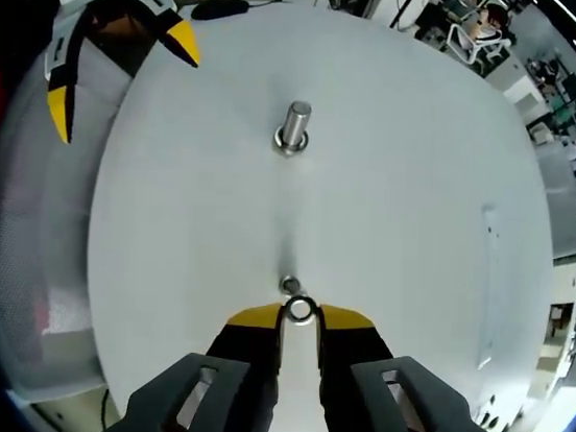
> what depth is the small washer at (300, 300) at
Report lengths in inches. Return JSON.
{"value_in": 4.7}
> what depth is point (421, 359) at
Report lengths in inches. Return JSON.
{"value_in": 8.1}
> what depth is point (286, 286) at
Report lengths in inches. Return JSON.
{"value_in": 7.6}
